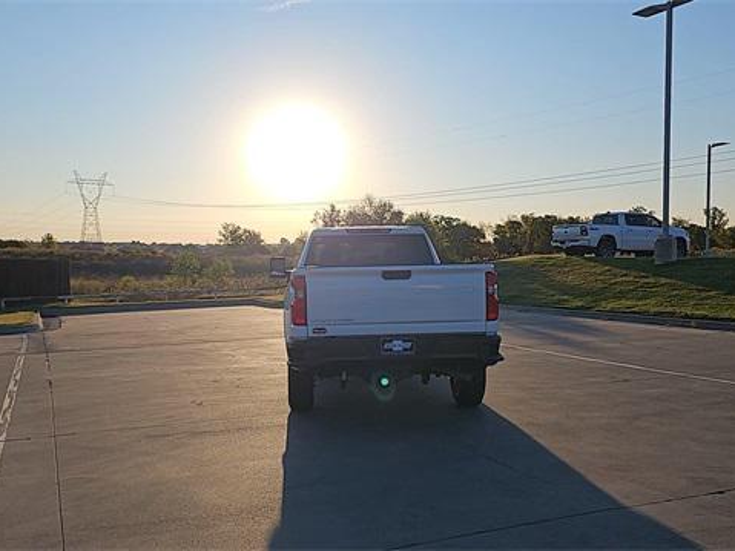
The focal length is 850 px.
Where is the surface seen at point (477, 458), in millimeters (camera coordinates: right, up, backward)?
(930, -1538, -7151)

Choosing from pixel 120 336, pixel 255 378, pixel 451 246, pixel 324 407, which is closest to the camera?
pixel 324 407

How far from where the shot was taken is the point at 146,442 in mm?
8057

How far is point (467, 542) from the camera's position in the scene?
5.10 metres

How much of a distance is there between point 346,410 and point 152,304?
2478 centimetres

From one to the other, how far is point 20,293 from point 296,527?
3295cm

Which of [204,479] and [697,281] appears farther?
[697,281]

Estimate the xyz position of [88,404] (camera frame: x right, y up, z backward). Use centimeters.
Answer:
(-340, -157, -1031)

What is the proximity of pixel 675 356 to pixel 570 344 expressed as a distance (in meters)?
2.56

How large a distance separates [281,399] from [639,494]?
525cm

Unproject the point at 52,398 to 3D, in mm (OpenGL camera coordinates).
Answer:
(-4026, -1571, -10834)

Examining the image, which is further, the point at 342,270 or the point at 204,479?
the point at 342,270

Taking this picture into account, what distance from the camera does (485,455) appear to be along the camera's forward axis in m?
7.25

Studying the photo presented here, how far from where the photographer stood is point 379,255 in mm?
11243

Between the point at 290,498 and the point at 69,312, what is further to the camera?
the point at 69,312

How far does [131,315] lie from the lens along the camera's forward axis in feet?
95.1

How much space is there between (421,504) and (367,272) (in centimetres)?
297

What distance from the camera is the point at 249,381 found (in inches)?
475

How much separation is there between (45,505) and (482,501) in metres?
3.09

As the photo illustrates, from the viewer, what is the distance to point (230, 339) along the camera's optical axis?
1895cm

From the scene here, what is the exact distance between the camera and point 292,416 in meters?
9.20

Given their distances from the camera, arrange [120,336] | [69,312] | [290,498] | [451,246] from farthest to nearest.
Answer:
[451,246]
[69,312]
[120,336]
[290,498]

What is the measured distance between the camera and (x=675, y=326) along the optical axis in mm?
19655
